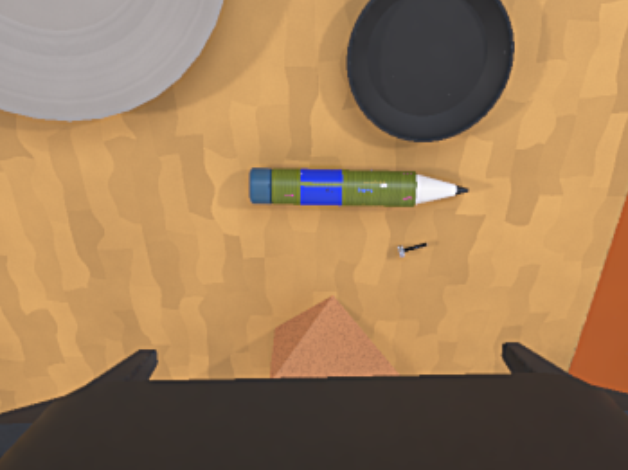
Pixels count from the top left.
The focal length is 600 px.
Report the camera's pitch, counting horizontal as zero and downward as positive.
around 60 degrees
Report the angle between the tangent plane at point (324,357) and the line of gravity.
around 41 degrees
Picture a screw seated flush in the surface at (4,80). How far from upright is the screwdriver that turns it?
around 23 degrees
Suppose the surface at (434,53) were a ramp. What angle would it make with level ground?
around 0 degrees
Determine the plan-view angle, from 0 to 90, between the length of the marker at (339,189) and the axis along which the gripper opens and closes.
around 2 degrees
